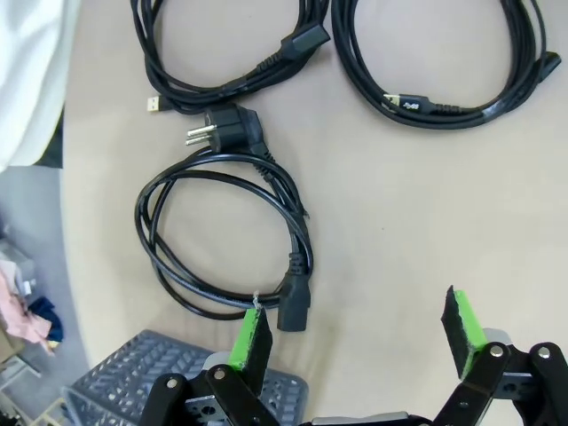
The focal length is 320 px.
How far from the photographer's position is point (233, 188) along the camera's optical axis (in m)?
0.262

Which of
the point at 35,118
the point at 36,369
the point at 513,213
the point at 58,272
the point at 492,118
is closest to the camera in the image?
the point at 492,118

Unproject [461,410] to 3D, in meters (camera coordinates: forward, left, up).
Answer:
(0.061, -0.043, -0.047)

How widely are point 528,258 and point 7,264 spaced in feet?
7.921

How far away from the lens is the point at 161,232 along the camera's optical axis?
0.290m

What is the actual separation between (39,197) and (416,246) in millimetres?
2090

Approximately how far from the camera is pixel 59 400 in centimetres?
198.9

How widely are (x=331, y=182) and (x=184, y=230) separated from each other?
0.456ft

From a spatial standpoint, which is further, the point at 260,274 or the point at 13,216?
the point at 13,216

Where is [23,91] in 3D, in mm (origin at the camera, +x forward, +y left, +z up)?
(230, 265, 128)

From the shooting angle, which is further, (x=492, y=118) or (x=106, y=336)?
(x=106, y=336)

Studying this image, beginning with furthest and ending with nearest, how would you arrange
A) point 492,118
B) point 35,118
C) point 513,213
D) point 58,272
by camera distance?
point 58,272, point 35,118, point 513,213, point 492,118

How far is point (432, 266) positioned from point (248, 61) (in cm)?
21.9

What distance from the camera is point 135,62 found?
0.253 m

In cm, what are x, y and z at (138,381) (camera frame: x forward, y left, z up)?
(24.5, 13.3, -14.8)

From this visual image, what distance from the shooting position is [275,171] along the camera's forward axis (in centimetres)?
22.5

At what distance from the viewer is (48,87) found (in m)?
0.255

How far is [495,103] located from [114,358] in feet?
1.304

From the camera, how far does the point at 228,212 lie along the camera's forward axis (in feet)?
0.880

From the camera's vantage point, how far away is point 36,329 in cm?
168.3

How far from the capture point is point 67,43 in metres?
0.255

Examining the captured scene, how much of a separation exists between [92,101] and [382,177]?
28.7 centimetres
